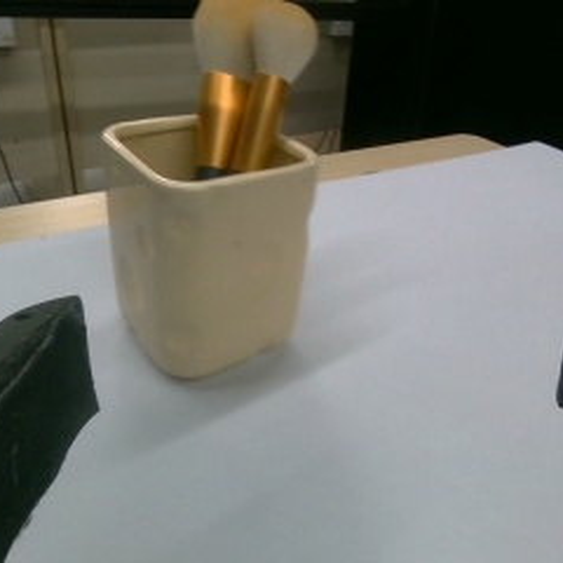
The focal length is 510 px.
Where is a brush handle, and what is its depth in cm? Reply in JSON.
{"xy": [268, 92], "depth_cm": 23.5}
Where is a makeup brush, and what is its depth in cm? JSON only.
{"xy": [287, 38], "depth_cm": 22.6}
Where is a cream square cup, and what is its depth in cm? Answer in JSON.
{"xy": [209, 238], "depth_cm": 20.8}
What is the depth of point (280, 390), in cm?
26.0
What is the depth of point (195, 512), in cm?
20.2
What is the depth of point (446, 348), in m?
0.299
